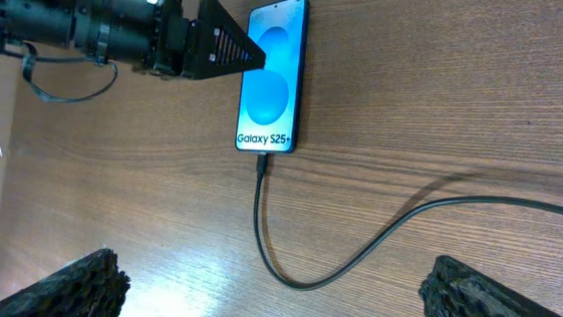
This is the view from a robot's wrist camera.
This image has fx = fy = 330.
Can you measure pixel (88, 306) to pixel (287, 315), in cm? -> 26.0
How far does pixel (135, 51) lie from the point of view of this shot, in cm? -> 23.4
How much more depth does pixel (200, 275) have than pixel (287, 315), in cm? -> 6.8
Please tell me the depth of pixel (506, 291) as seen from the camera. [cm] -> 6.9
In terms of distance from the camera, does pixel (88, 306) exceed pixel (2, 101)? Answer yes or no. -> No
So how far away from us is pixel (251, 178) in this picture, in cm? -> 34.9
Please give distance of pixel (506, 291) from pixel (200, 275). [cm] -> 35.5
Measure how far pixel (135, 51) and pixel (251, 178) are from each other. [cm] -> 16.9
